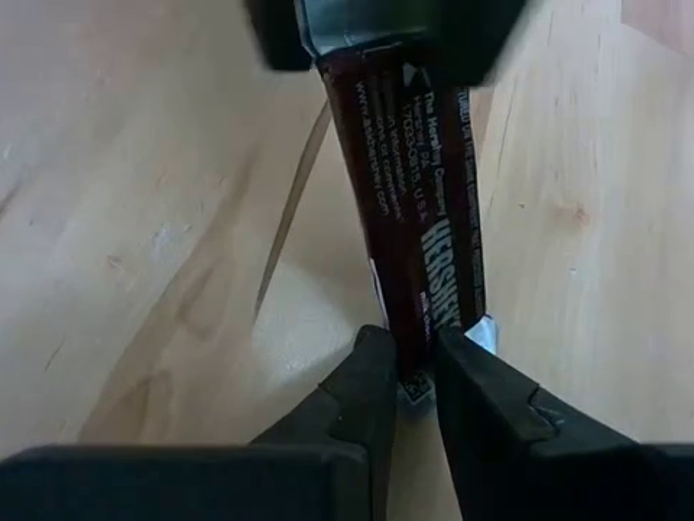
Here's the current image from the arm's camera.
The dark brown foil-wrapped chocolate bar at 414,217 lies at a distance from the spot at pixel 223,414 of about 2 in.
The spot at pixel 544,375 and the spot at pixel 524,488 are 2 in apart.
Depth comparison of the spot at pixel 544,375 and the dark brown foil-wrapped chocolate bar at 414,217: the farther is the spot at pixel 544,375.
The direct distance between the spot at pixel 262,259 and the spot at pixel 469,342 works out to 2 in.
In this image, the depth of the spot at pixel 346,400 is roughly 3 in.
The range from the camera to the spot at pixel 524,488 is 2 in.
